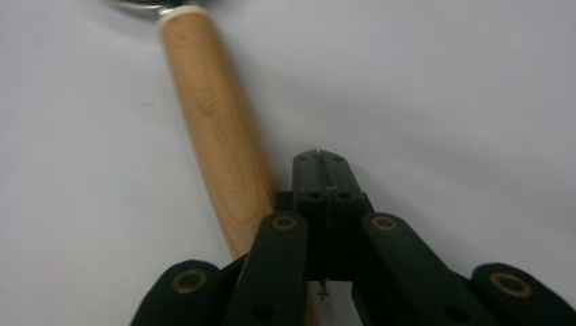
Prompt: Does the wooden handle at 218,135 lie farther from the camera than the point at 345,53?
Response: no

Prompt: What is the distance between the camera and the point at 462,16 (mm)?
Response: approximately 143 mm

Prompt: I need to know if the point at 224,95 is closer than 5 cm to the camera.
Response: no

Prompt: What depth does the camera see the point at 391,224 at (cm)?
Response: approximately 7.4 cm

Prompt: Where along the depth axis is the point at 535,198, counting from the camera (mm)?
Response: approximately 124 mm

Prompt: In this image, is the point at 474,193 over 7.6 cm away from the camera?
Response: yes

